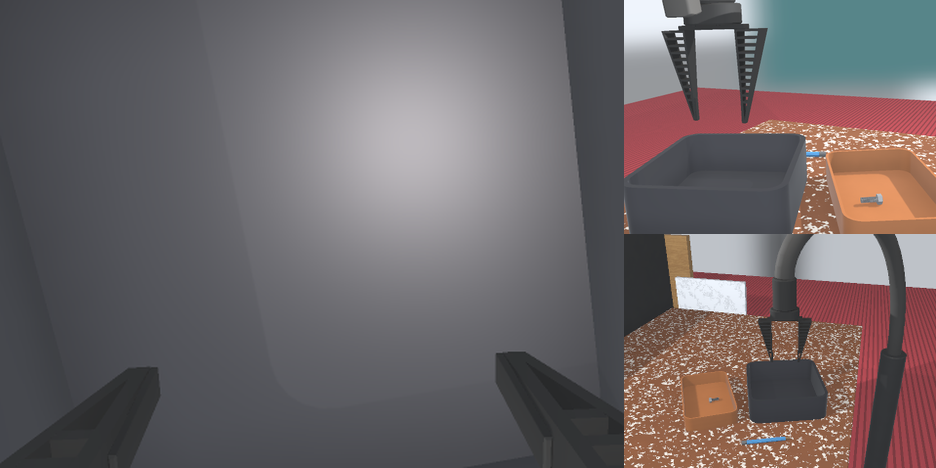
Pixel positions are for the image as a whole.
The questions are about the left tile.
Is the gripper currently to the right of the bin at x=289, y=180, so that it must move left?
Yes.

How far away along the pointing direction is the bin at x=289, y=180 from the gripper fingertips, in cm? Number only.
11.6

